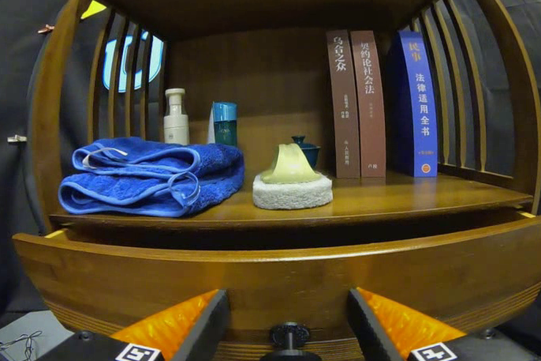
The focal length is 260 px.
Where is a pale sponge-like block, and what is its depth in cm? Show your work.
Location: (307, 194)
Edge pixels: (252, 191), (331, 191)
Span in the image = 331 − 252 = 79 px
True span ≈ 7.0 cm
Depth = focal length × true span / span in the image = 260 × 7.0 / 79 = 23.0 cm
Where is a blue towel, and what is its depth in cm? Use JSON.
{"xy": [163, 186], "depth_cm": 20.0}
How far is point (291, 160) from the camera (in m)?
0.228
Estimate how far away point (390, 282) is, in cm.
13.6
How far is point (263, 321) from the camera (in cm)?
13.9
